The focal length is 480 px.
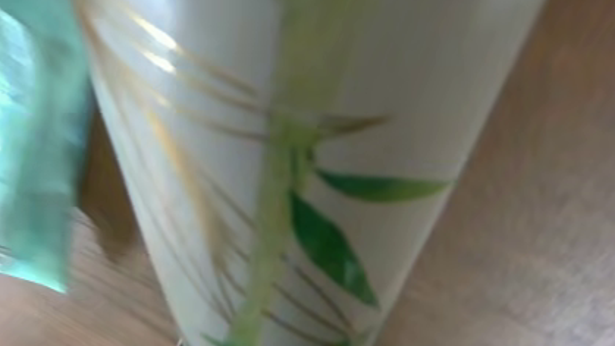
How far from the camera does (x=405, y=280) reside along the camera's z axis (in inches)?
5.56

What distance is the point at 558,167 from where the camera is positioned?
0.384 ft

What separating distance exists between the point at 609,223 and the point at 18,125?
14.7cm

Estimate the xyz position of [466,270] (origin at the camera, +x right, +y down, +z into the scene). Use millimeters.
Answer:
(42, 26, 135)

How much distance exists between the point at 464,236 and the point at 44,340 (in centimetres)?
18.7

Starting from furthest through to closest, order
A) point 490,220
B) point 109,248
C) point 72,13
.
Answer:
point 109,248, point 490,220, point 72,13

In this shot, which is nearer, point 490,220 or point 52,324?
point 490,220

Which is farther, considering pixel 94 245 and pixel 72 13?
pixel 94 245

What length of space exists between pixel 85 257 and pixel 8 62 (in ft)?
0.312

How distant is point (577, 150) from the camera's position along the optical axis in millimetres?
114

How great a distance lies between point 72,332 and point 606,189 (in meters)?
0.200

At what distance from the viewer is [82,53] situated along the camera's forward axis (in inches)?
4.75

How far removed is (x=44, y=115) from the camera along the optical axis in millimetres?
123

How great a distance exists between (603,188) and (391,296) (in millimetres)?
60

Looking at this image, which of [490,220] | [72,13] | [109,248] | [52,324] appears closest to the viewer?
[72,13]

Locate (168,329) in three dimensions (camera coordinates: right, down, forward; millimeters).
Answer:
(-53, 59, 180)

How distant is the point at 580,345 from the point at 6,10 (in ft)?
0.540

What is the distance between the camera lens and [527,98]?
0.113 m

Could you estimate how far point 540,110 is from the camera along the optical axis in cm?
11.3

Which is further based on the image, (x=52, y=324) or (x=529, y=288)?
(x=52, y=324)

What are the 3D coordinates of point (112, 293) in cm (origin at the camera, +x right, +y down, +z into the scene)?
(-7.6, 4.7, 18.2)

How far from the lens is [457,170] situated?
124mm

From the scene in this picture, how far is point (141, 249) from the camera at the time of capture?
0.169 metres
